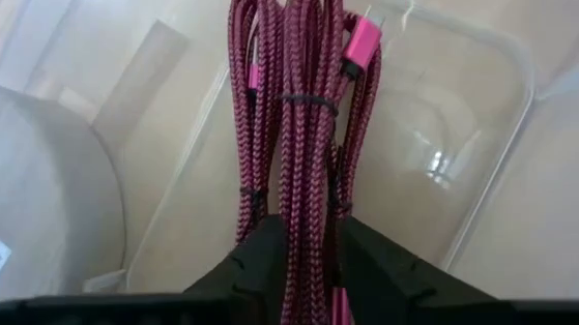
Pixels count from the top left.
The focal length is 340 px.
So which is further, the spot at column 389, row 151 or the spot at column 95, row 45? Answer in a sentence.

The spot at column 95, row 45, it's more distant.

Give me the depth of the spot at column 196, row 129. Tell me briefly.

Roughly 168 mm from the viewpoint.

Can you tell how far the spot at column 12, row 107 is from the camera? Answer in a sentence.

The spot at column 12, row 107 sits about 145 mm away.

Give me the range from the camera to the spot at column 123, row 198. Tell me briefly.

Depth: 169 mm.

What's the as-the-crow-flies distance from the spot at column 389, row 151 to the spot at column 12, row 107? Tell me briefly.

Close to 168 mm.

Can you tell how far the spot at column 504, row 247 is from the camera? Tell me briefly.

Approximately 145 mm.

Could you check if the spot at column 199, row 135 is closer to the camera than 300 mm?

Yes

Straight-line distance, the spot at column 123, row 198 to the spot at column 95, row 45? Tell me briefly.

Roughly 89 mm in a straight line.

